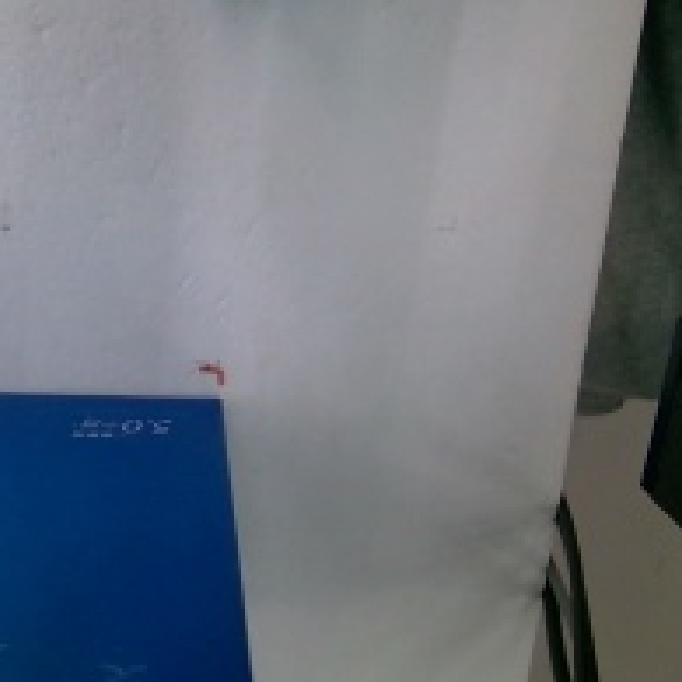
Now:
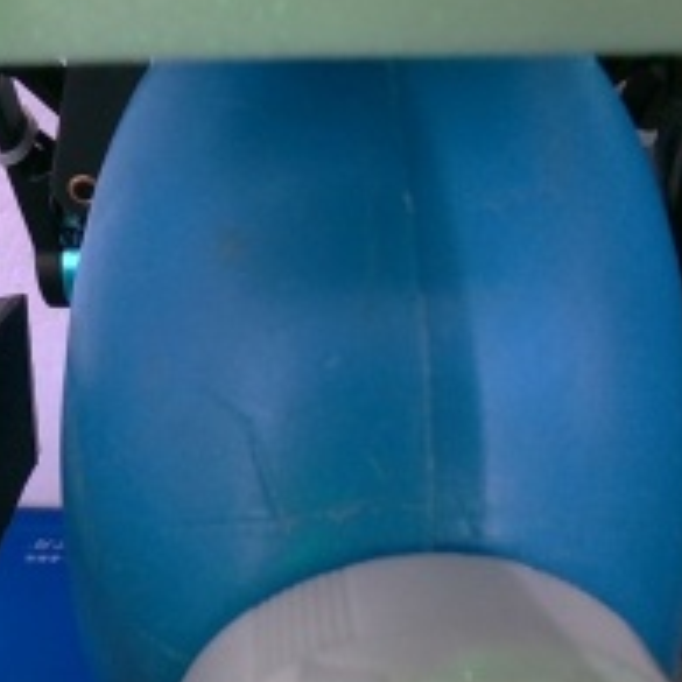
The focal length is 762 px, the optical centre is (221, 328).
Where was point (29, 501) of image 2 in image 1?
[67, 390]
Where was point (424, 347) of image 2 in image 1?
out of view
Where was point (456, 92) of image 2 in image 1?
out of view
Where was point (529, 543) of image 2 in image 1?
out of view
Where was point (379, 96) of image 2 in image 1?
out of view
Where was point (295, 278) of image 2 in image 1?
out of view
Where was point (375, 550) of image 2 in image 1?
out of view
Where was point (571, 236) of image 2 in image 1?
out of view
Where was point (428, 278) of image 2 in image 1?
out of view
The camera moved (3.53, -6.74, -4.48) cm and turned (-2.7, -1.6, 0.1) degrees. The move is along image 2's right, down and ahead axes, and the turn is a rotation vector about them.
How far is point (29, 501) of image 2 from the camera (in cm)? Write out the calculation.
Match in image 1: (67, 390)
Lens distortion: small
Corrected for the turn = (67, 390) rotated by (2.7, 1.6, -0.1) degrees = (89, 354)
Disparity in y = 354 - 501 = -147 px
Pixels from centre = 354 - 328 = 26 px
Depth = (focal length * move down - pixels from centre * move ahead) / disparity = (762 * (-6.74) - 26 * (-4.48)) / (-147) = (-5135.88 - (-116.48)) / (-147) = -5019.4 / (-147) = 34.1 cm
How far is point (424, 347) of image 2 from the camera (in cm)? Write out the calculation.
Match in image 1: out of view, so can't triangulate
Estimated depth ≈ 5.8 cm
